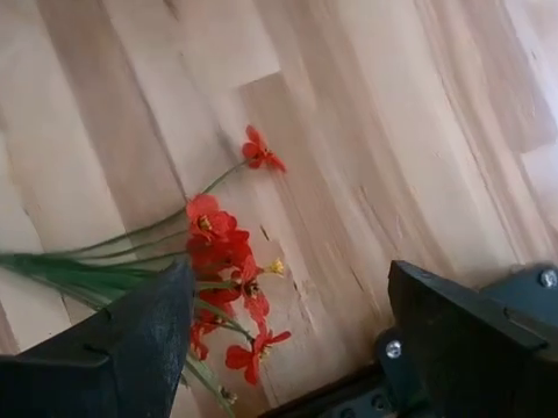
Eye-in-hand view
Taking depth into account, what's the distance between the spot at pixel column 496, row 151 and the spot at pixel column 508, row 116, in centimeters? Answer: 2.7cm.
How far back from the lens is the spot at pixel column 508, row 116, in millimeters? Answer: 270mm.
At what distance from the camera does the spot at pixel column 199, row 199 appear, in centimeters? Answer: 23.8cm.
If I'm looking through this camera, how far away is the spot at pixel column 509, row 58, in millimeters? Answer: 272mm.
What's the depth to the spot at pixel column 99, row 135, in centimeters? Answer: 24.1cm.
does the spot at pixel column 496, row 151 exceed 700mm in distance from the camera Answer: Nope.
